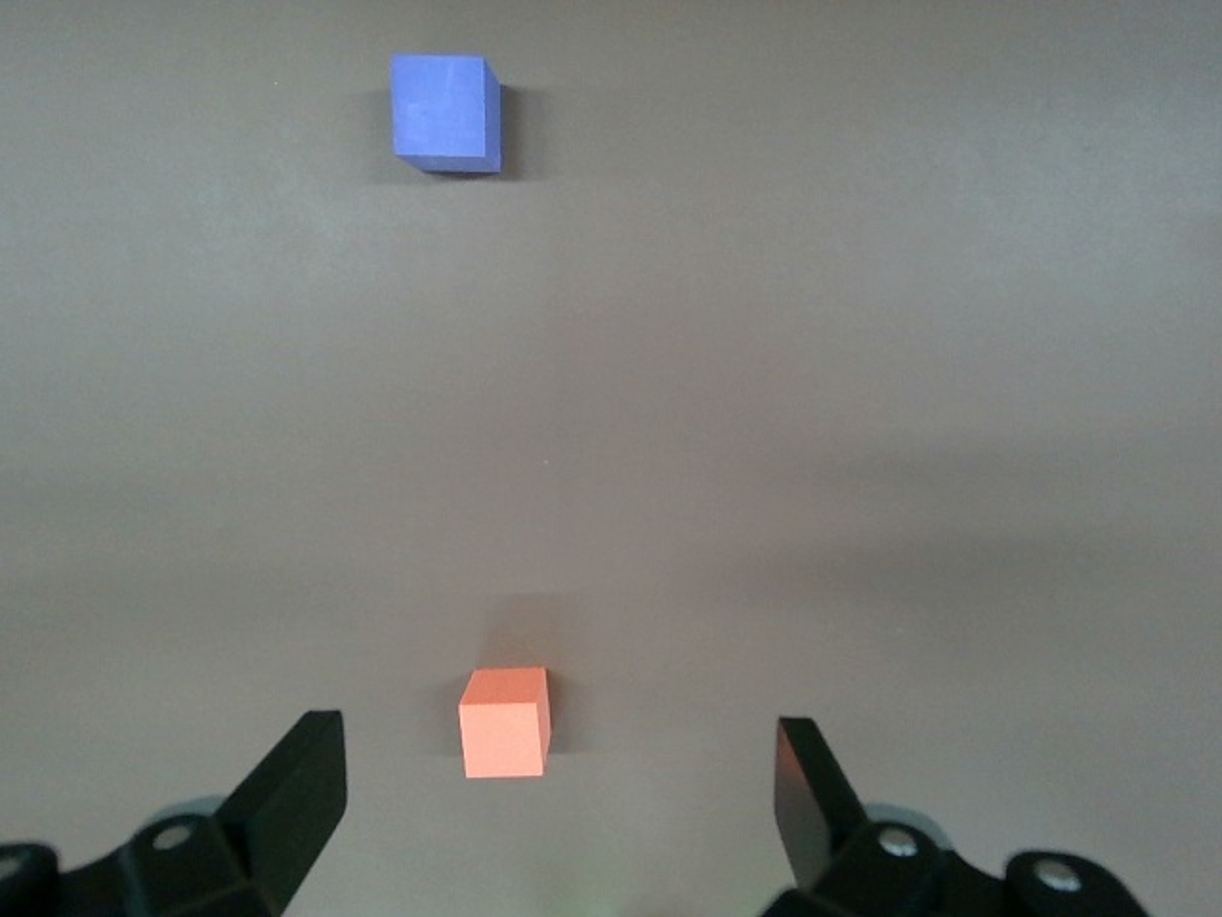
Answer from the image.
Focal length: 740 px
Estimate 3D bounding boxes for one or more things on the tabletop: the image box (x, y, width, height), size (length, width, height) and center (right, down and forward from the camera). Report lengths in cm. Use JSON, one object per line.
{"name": "orange cube", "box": [458, 667, 94, 111], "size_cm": [6.6, 6.6, 5.7], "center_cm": [-8.2, 20.8, 59.4]}

